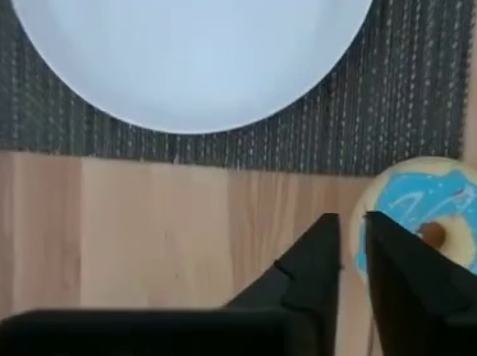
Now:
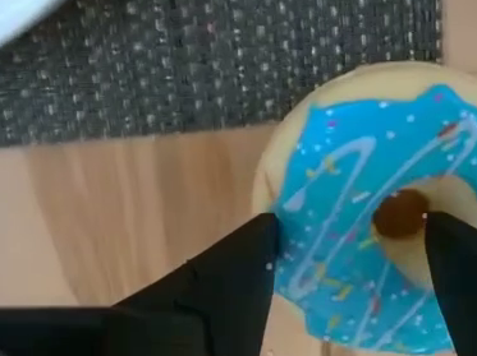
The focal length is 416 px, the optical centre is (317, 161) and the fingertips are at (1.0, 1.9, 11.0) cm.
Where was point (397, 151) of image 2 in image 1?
[432, 200]
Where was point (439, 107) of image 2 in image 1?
[455, 181]
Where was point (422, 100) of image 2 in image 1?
[447, 176]
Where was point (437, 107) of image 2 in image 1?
[454, 181]
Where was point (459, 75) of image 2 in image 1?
[468, 168]
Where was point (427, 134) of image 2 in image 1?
[448, 194]
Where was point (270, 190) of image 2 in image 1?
[367, 211]
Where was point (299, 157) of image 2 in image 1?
[384, 196]
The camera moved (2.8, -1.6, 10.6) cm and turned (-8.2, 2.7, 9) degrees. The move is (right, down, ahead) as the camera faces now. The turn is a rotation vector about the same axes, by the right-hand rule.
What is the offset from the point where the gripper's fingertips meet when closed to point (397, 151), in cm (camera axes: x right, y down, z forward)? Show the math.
Same point in image 1: (432, 200)
Lens distortion: small
Corrected for the turn = (432, 200) rotated by (8.2, -2.7, -9) degrees = (411, 124)
Shift in y = 124 − 151 = -27 px
Pixels from centre = 124 − 161 = -37 px
Depth = (focal length × move down − pixels from centre × move ahead) ÷ shift = (416 × (-1.6) − (-37) × 10.6) ÷ (-27) = (-665.6 − (-392.2)) ÷ (-27) = -273.4 ÷ (-27) = 10.1 cm
Right of the camera = (x − centre x) × depth ÷ focal length = (397 − 317) × 10.1 ÷ 416 = 1.9 cm
Down from the camera = (y − centre y) × depth ÷ focal length = (151 − 161) × 10.1 ÷ 416 = -0.2 cm
Offset = (right, down, depth) − fingertips = (1.9, -0.2, 10.1) − (1.0, 1.9, 11.0) = (0.9, -2.1, -0.9) cm
Between the fingers? no
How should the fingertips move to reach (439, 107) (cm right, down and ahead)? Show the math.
Same point in image 1: (455, 181)
Lens distortion: small
Corrected for the turn = (455, 181) rotated by (8.2, -2.7, -9) degrees = (431, 101)
Shift in x = 431 − 439 = -8 px, too small to triangulate
Estimated depth ≈ 9.7 cm
Right of the camera = (x − centre x) × depth ÷ focal length = (439 − 317) × 9.7 ÷ 416 = 2.8 cm
Down from the camera = (y − centre y) × depth ÷ focal length = (107 − 161) × 9.7 ÷ 416 = -1.3 cm
Offset = (right, down, depth) − fingertips = (2.8, -1.3, 9.7) − (1.0, 1.9, 11.0) = (1.8, -3.2, -1.3) cm
Between the fingers? no
